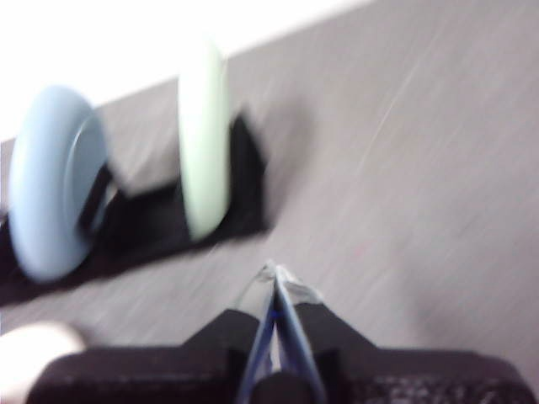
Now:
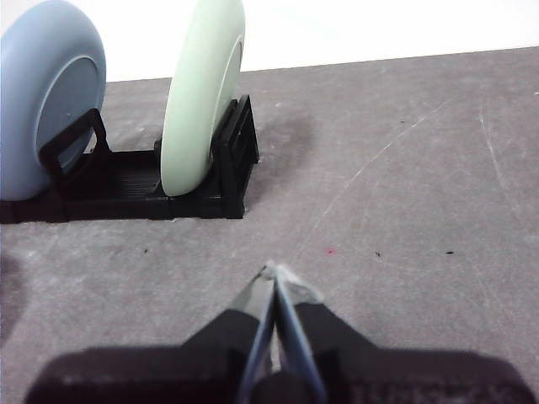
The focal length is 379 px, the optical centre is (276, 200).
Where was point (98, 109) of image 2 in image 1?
[105, 163]
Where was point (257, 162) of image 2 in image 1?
[266, 170]
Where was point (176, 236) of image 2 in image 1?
[218, 267]
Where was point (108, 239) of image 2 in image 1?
[160, 285]
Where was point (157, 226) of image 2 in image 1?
[198, 261]
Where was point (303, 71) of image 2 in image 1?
[279, 41]
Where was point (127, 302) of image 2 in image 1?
hidden
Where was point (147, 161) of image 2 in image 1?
[165, 194]
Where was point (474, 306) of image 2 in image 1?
[502, 277]
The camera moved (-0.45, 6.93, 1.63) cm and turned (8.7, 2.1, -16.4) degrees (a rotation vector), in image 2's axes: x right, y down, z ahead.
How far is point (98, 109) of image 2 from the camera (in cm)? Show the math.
In image 1: (105, 163)
Lens distortion: small
With the camera's turn undone = (105, 163) rotated by (-8.7, -2.1, 16.4) degrees = (100, 171)
Disparity in y = 171 - 109 = 62 px
Pixels from centre = 171 - 200 = -29 px
Depth = (focal length * move down - pixels from centre * move ahead) / disparity = (379 * 6.93 - (-29) * 1.63) / 62 = (2626.47 - (-47.27)) / 62 = 2673.74 / 62 = 43.1 cm
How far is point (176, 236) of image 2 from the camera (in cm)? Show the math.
In image 1: (218, 267)
Lens distortion: small
With the camera's turn undone = (218, 267) rotated by (-8.7, -2.1, 16.4) degrees = (176, 306)
Disparity in y = 306 - 236 = 70 px
Pixels from centre = 306 - 200 = 106 px
Depth = (focal length * move down - pixels from centre * move ahead) / disparity = (379 * 6.93 - 106 * 1.63) / 70 = (2626.47 - 172.78) / 70 = 2453.69 / 70 = 35.1 cm
